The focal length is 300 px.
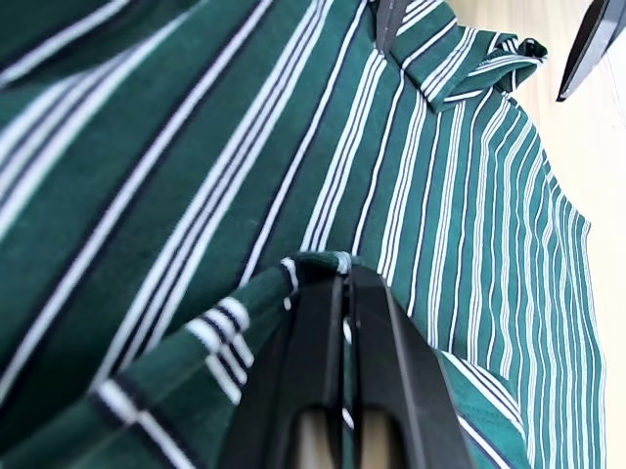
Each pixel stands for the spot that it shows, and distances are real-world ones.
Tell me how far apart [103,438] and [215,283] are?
0.049 metres

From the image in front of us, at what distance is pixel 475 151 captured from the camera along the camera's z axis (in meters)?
0.249

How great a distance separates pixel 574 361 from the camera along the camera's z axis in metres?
0.278

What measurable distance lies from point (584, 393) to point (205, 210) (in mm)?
370

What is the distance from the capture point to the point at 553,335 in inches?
10.50

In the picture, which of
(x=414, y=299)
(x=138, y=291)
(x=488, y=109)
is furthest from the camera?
(x=488, y=109)

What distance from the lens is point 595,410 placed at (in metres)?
0.284

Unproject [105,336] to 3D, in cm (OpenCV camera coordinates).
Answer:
(-6.1, 2.5, 8.4)

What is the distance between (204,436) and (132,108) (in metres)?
0.105

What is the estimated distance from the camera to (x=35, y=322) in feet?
0.239

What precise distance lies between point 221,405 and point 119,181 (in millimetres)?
76

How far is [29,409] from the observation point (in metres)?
0.073

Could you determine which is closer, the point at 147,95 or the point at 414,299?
the point at 147,95

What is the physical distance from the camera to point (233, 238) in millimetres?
109

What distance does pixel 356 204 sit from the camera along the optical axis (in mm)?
153

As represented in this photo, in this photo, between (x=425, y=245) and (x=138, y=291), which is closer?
(x=138, y=291)

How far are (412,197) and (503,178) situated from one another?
5.44 inches

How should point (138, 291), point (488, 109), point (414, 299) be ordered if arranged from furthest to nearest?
point (488, 109), point (414, 299), point (138, 291)

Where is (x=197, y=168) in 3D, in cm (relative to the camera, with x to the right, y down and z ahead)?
(-4.5, -3.0, 10.8)

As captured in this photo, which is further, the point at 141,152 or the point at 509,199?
the point at 509,199

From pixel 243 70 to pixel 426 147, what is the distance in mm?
135

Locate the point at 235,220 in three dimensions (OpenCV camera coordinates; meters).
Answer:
(-0.032, -0.011, 0.111)

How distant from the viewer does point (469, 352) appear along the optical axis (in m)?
0.192
